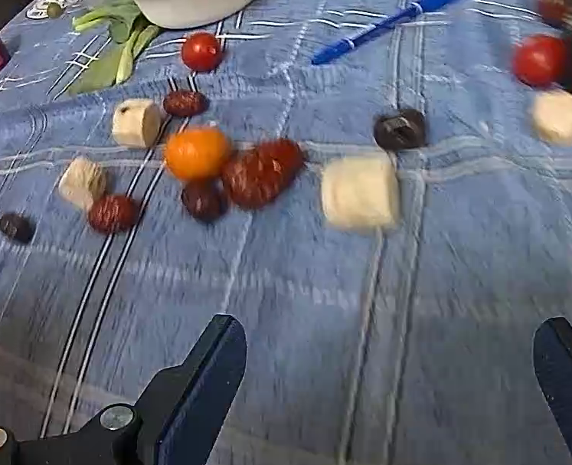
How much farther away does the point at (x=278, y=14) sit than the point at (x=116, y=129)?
2.9 inches
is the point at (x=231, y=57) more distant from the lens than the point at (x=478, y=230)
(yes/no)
yes
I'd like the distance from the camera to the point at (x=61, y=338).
9.0 inches
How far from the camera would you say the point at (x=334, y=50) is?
11.7 inches
